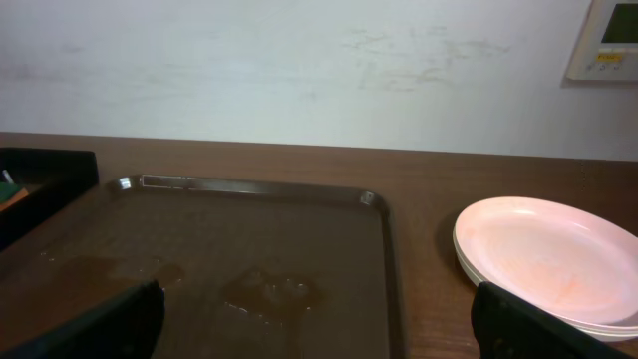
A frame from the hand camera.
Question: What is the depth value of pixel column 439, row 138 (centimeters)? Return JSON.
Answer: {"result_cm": 60.1}

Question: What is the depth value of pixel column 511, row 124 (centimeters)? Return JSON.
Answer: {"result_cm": 57.2}

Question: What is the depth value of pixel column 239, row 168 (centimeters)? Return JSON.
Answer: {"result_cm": 54.3}

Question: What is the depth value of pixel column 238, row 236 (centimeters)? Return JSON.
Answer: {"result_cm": 38.5}

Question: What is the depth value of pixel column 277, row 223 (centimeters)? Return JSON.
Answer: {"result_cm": 40.7}

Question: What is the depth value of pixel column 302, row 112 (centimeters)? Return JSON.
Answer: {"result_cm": 60.6}

